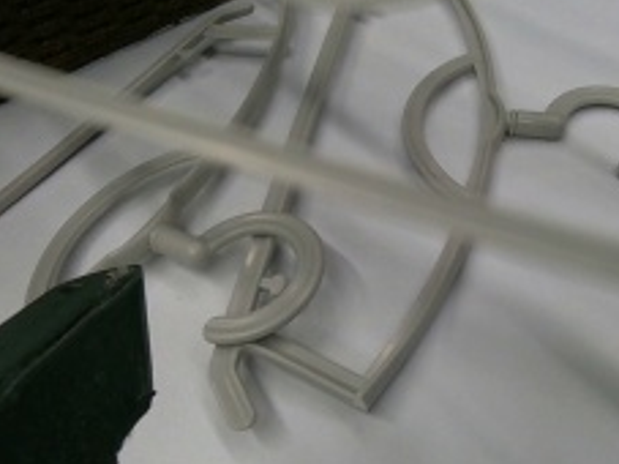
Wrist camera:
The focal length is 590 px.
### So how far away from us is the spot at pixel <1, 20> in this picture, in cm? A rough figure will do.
I'd estimate 35 centimeters.

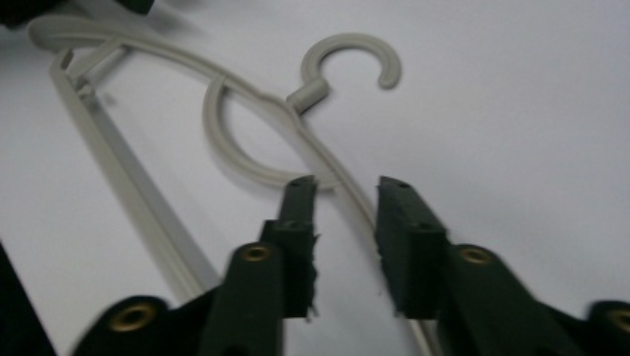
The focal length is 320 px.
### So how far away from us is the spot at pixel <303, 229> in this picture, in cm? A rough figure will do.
I'd estimate 8 centimeters.

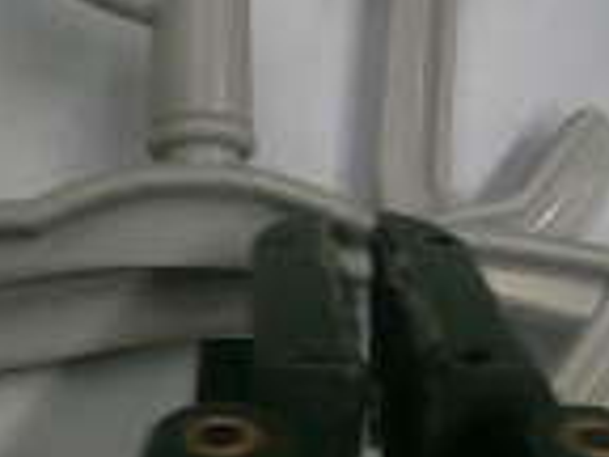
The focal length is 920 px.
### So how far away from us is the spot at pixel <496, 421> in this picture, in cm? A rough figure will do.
I'd estimate 7 centimeters.

